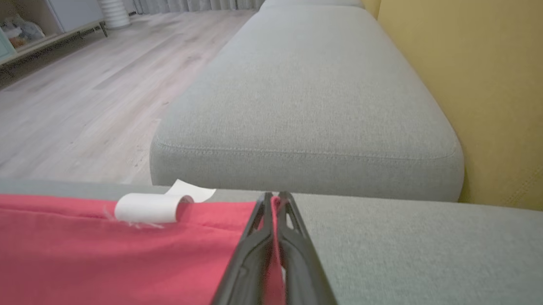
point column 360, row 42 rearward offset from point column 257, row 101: 9.4 in
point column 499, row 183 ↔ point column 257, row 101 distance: 16.0 in
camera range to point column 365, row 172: 14.3 in
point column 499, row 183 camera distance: 13.5 in
